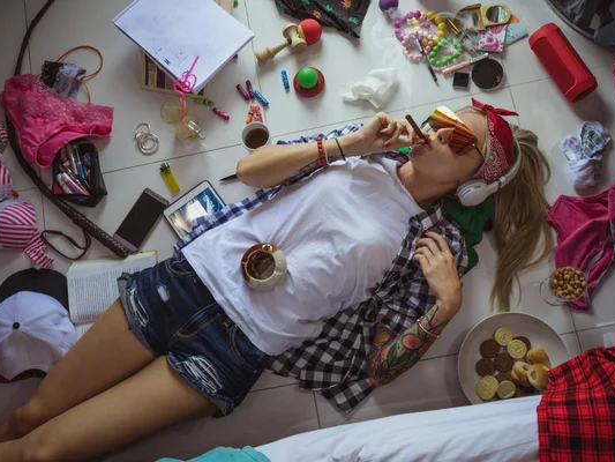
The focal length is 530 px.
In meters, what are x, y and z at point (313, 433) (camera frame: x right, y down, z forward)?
(0.02, 0.70, 1.83)

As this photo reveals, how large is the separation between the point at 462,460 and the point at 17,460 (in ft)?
4.79

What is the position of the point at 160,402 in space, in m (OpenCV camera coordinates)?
(-0.50, 0.59, 1.82)

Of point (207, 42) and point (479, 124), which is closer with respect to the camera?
point (479, 124)

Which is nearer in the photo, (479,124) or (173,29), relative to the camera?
(479,124)

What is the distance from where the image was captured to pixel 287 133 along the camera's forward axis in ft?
7.80

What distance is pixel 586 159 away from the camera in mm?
2253

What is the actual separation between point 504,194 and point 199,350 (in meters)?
1.32

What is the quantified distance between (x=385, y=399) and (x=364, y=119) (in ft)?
3.97

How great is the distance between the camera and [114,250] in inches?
87.8

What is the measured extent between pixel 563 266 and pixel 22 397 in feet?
7.52

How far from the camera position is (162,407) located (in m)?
1.82

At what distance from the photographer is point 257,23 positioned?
248 centimetres

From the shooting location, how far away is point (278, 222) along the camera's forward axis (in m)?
1.91

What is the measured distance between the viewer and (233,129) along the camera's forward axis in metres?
2.38

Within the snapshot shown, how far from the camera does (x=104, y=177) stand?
2.33m

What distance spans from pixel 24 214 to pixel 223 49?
109 cm

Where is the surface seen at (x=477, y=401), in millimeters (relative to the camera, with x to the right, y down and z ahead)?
(655, 657, 2054)

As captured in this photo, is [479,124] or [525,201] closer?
[479,124]

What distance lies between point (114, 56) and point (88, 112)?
1.03 feet

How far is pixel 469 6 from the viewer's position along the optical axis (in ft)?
8.12
